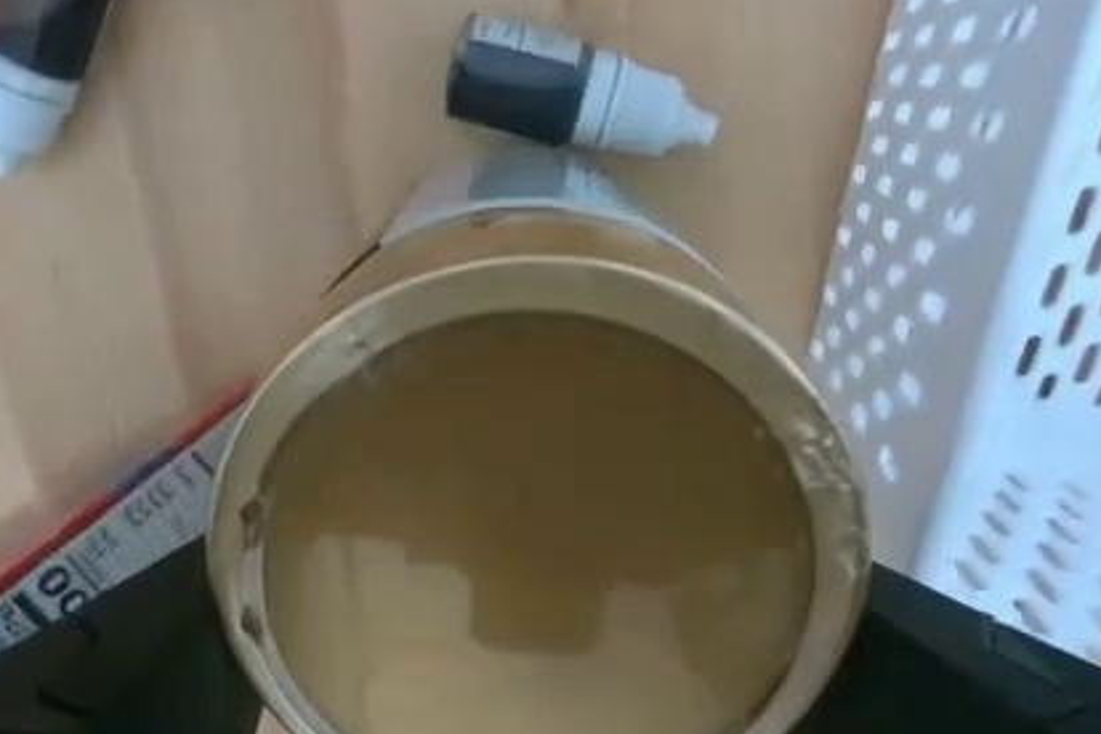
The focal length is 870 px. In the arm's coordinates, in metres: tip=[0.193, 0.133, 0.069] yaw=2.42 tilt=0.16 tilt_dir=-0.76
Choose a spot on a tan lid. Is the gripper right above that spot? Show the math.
Tan lid: pixel (533, 549)
Where the gripper would land: (524, 539)
Offset right in the image ≈ 0.002 m
Offset up in the image ≈ 0.015 m
Image right, in the arm's axes = (cos(yaw), sin(yaw)) = (cos(2.42), sin(2.42)) = (-0.751, 0.661)
Image up, in the arm's axes = (-sin(yaw), cos(yaw)) = (-0.661, -0.751)
Move = offset right × image right + offset up × image up = 0.002 × (-0.751, 0.661) + 0.015 × (-0.661, -0.751) = (-0.011, -0.010) m
New position = tip + move = (0.193, 0.133) + (-0.011, -0.010) = (0.182, 0.123) m
Length of the move = √((-0.011)² + (-0.010)²) = 0.015 m
Lined up (within 0.02 m)? 0.015 < 0.02, so yes
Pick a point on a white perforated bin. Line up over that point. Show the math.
White perforated bin: pixel (1089, 309)
Where the gripper would land: (524, 539)
Offset right in the image ≈ 0.102 m
Offset up in the image ≈ 0.014 m
Image right, in the arm's axes = (cos(yaw), sin(yaw)) = (cos(2.42), sin(2.42)) = (-0.751, 0.661)
Image up, in the arm's axes = (-sin(yaw), cos(yaw)) = (-0.661, -0.751)
Move = offset right × image right + offset up × image up = 0.102 × (-0.751, 0.661) + 0.014 × (-0.661, -0.751) = (-0.086, 0.057) m
New position = tip + move = (0.193, 0.133) + (-0.086, 0.057) = (0.107, 0.190) m
Length of the move = √((-0.086)² + 0.057²) = 0.103 m
Lined up before moving (within 0.02 m)? 0.103 ≥ 0.02, so no
